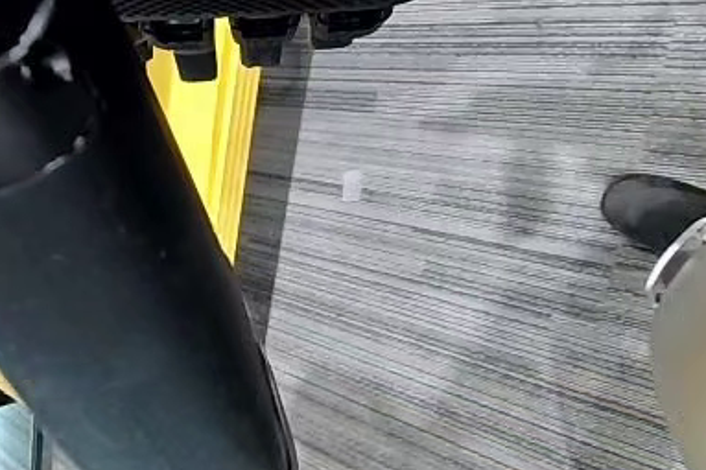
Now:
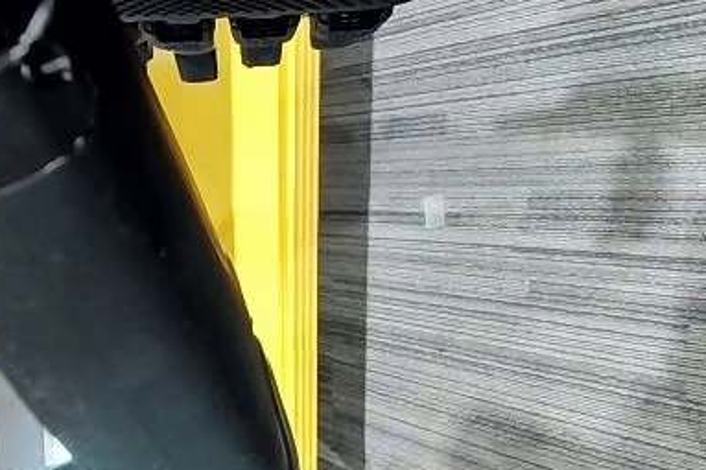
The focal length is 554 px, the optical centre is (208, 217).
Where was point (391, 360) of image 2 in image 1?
[293, 320]
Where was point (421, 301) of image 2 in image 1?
[327, 268]
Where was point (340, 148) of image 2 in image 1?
[271, 111]
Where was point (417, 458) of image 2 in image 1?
[303, 409]
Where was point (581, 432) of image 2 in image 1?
[447, 397]
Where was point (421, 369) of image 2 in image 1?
[318, 330]
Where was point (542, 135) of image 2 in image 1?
[458, 127]
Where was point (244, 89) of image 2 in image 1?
hidden
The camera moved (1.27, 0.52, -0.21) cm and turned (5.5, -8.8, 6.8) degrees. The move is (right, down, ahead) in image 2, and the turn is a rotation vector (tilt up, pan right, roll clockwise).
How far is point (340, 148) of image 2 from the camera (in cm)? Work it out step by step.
In image 1: (271, 111)
Lens distortion: small
Corrected for the turn = (271, 111) rotated by (-5.5, 8.8, -6.8) degrees = (348, 151)
Disparity in x = 348 − 340 = 8 px, too small to triangulate
Depth ≈ 78.6 cm
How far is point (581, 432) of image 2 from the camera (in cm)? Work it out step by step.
In image 1: (447, 397)
Lens distortion: small
Corrected for the turn = (447, 397) rotated by (-5.5, 8.8, -6.8) degrees = (594, 438)
Disparity in x = 594 − 581 = 13 px
Pixels from centre = 594 − 208 = 386 px
Depth = (focal length × move right − pixels from centre × move ahead) ÷ disparity = (554 × 1.27 − 386 × (-0.21)) ÷ 13 = (703.58 − (-81.06)) ÷ 13 = 784.64 ÷ 13 = 60.4 cm
